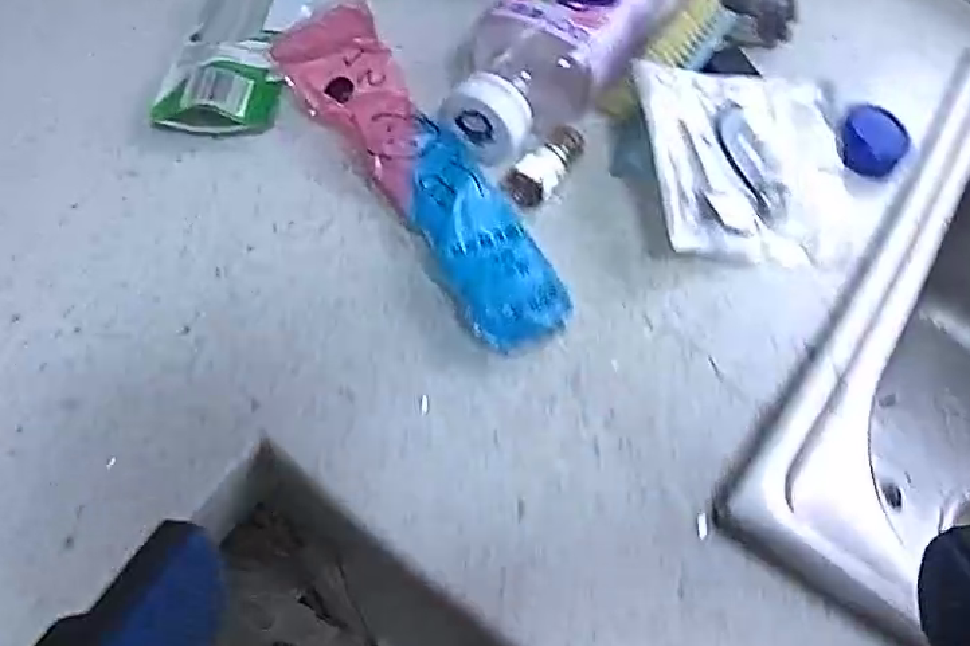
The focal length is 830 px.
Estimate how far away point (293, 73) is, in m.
0.35
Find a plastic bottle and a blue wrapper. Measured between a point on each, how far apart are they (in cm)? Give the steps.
Plastic bottle: pixel (570, 24), depth: about 35.8 cm
Blue wrapper: pixel (511, 297), depth: about 31.3 cm
Gap across the image: about 12.4 cm
Depth gap = 35.8 - 31.3 = 4.5 cm
Total distance = sqrt(gap across the image^2 + depth gap^2) = sqrt(12.4^2 + 4.5^2) = 13.2 cm
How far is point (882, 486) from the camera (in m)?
0.53
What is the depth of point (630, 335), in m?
0.34
